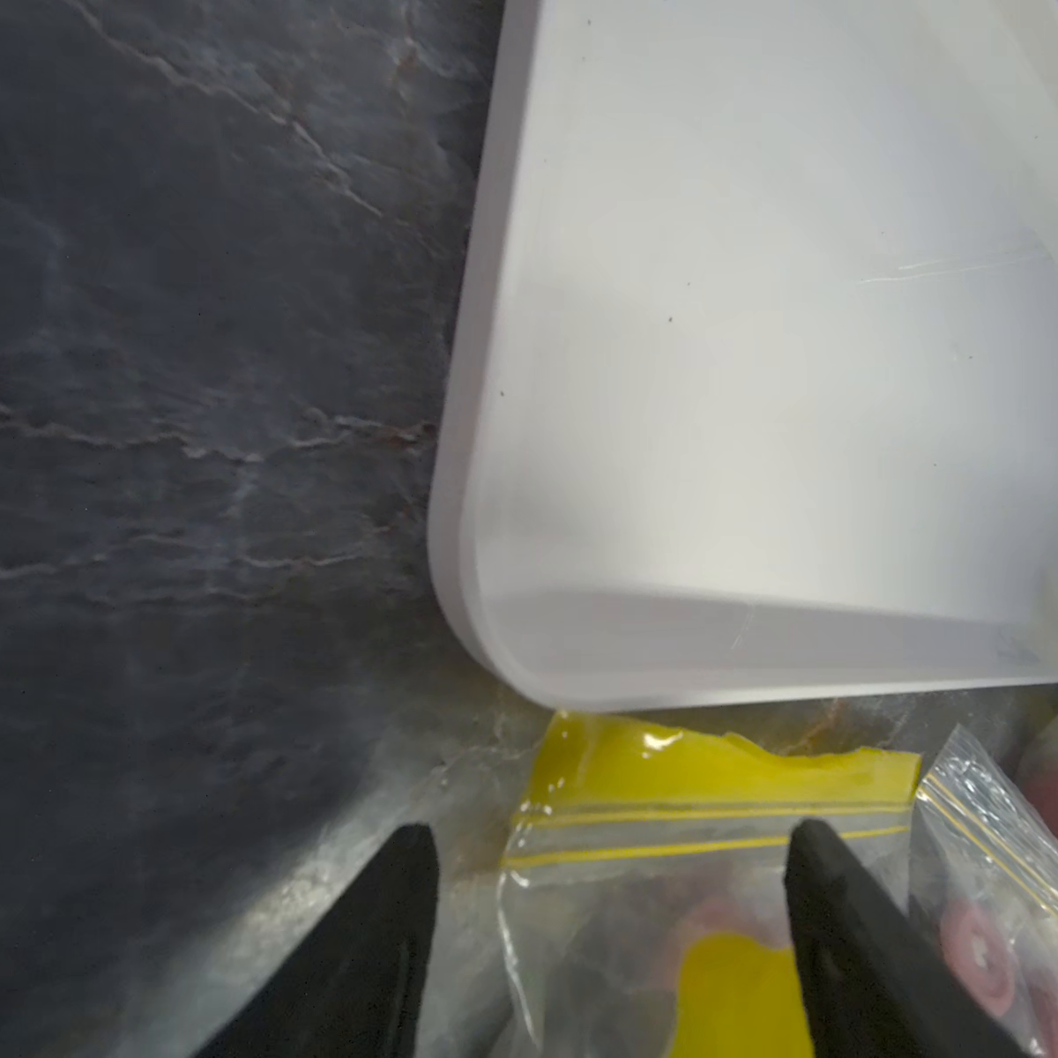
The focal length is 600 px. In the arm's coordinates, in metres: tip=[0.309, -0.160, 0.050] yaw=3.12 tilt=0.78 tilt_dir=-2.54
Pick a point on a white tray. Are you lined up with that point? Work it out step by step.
White tray: pixel (795, 465)
Going straight down, the gripper lands at: (498, 781)
Error right in the image ≈ 0.087 m
Error up in the image ≈ 0.062 m
Image right, in the arm's axes = (cos(yaw), sin(yaw)) = (cos(3.12), sin(3.12)) = (-1.000, 0.022)
Image up, in the arm's axes = (-sin(yaw), cos(yaw)) = (-0.022, -1.000)
Move = error right × image right + error up × image up = 0.087 × (-1.000, 0.022) + 0.062 × (-0.022, -1.000) = (-0.088, -0.060) m
Goal = tip + move = (0.309, -0.160) + (-0.088, -0.060) = (0.221, -0.220) m
Distance to move = √((-0.088)² + (-0.060)²) = 0.107 m
Lined up (within 0.02 m)? 0.107 ≥ 0.02, so no
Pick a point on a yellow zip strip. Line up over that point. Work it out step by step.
Yellow zip strip: pixel (571, 853)
Going straight down, the gripper lands at: (498, 781)
Error right in the image ≈ 0.013 m
Error up in the image ≈ -0.016 m
Image right, in the arm's axes = (cos(yaw), sin(yaw)) = (cos(3.12), sin(3.12)) = (-1.000, 0.022)
Image up, in the arm's axes = (-sin(yaw), cos(yaw)) = (-0.022, -1.000)
Move = error right × image right + error up × image up = 0.013 × (-1.000, 0.022) + (-0.016) × (-0.022, -1.000) = (-0.013, 0.016) m
Goal = tip + move = (0.309, -0.160) + (-0.013, 0.016) = (0.296, -0.144) m
Distance to move = √((-0.013)² + 0.016²) = 0.021 m
Lined up already (within 0.02 m)? 0.021 ≥ 0.02, so no
